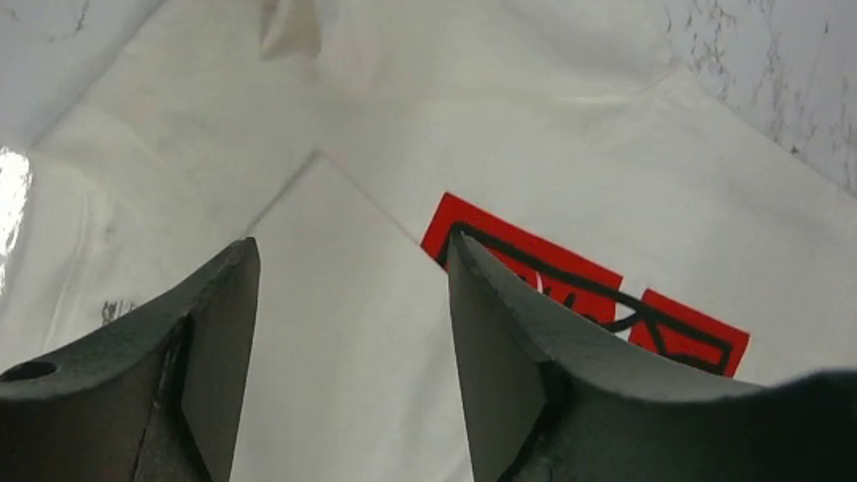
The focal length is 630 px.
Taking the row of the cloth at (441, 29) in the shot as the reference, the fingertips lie below it.
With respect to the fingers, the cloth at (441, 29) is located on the right.
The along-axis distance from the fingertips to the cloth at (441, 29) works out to 16.6 centimetres.
